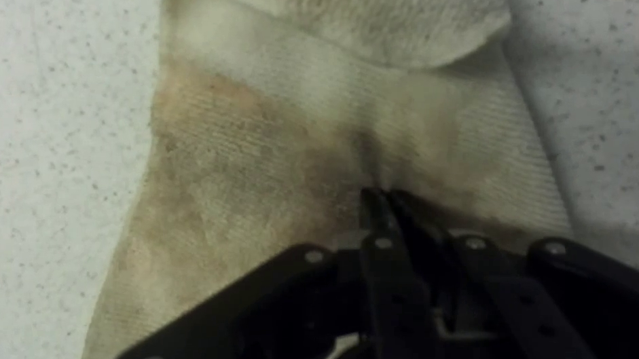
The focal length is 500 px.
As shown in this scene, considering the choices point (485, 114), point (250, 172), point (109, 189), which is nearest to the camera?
point (485, 114)

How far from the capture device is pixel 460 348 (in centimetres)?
9.6

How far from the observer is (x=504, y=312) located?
9.6cm

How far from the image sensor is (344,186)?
0.550ft

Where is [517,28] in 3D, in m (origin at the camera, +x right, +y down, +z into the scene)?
(0.055, -0.042, 0.139)

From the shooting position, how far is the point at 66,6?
0.16 m

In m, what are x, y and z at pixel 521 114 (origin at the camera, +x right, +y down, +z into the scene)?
(0.058, -0.019, 0.145)

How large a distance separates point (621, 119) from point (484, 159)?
3.8 centimetres

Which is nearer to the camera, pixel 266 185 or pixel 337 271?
pixel 337 271

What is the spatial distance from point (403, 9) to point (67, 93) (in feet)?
0.41

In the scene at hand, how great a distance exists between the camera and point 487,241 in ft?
0.43

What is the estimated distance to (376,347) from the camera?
87 millimetres

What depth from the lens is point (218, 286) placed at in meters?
0.19

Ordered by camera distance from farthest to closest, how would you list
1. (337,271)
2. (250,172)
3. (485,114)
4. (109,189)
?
(109,189)
(250,172)
(485,114)
(337,271)

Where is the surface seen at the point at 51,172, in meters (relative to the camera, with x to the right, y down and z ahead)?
(-0.109, -0.003, 0.197)

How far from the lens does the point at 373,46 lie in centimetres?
14.1

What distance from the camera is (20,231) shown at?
0.22 meters

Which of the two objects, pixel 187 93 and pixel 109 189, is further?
pixel 109 189

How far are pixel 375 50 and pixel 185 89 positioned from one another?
0.213 ft

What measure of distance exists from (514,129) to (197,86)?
0.10 metres

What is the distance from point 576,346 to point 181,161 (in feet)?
0.43

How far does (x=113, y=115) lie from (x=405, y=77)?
10.6 cm
